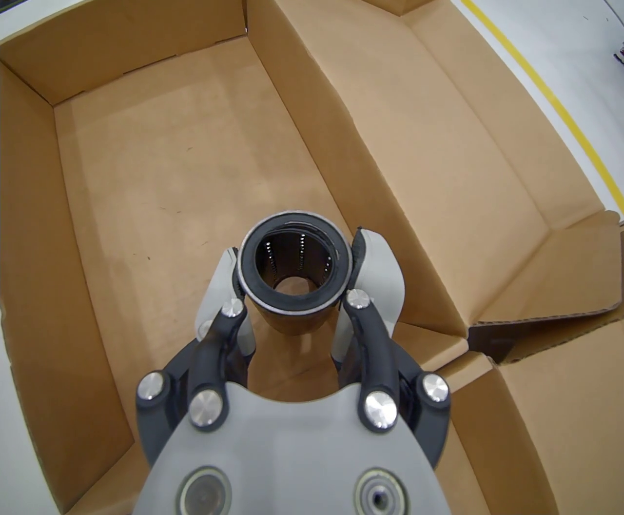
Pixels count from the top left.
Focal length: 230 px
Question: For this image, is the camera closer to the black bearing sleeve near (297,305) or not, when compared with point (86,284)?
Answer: yes

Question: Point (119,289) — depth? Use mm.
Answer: 170

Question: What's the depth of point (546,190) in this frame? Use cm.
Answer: 21.8

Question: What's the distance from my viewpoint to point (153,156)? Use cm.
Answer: 19.4

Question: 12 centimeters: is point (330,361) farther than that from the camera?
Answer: yes

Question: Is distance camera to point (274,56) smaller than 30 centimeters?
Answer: yes

